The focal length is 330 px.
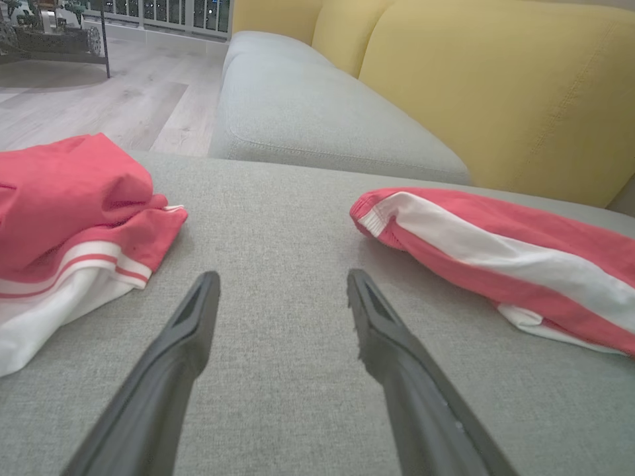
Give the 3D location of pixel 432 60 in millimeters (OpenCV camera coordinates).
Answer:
(329, -512, 953)

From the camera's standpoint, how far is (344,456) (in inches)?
6.50

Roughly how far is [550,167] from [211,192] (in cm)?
66.9

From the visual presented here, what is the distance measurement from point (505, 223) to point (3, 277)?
0.339 metres

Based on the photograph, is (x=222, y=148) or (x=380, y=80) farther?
(x=380, y=80)

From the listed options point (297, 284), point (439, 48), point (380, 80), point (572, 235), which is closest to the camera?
point (297, 284)

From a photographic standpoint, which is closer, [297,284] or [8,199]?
[8,199]

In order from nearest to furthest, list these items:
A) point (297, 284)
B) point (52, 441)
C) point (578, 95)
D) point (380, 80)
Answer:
point (52, 441) < point (297, 284) < point (578, 95) < point (380, 80)

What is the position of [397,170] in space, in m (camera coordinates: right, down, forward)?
(0.157, -0.135, 0.662)

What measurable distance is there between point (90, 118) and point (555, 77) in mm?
1533

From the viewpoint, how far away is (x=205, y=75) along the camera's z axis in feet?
7.282

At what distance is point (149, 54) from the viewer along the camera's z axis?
7.784 feet

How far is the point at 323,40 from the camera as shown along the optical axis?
1976 millimetres

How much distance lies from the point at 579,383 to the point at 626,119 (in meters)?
0.633

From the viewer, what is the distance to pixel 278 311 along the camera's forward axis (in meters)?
0.219

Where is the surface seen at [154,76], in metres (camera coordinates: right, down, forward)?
(-1.029, -1.027, 1.911)

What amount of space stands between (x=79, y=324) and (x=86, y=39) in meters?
2.574

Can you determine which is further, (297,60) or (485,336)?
(297,60)

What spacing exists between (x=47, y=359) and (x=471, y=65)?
95.6cm

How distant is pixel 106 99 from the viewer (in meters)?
1.442

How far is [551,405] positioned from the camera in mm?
218

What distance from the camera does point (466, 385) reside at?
0.696 feet

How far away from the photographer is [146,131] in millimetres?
1265
